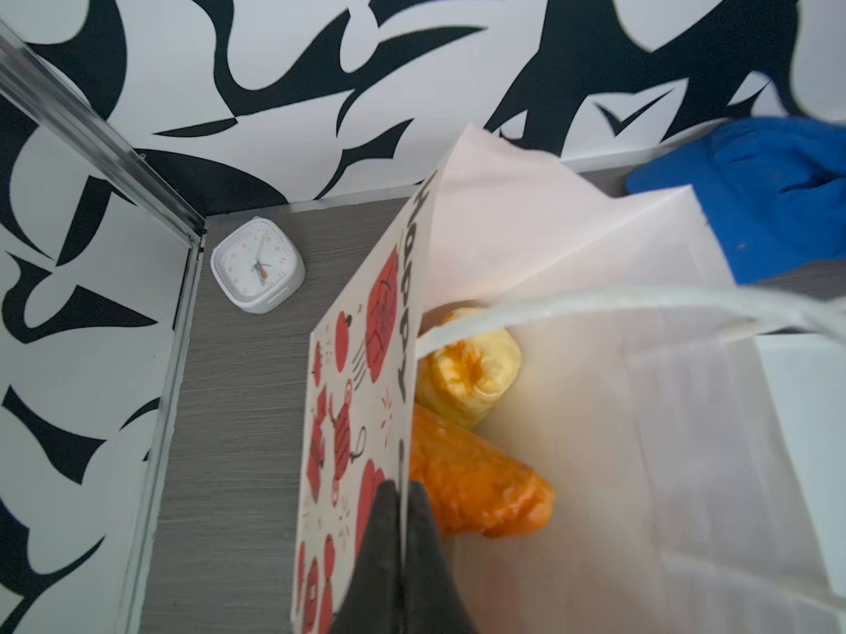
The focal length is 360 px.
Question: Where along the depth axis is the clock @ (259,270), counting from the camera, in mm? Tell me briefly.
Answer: The clock @ (259,270) sits 416 mm from the camera.

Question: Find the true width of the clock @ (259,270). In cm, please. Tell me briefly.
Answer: Side to side, the width of the clock @ (259,270) is about 9.3 cm.

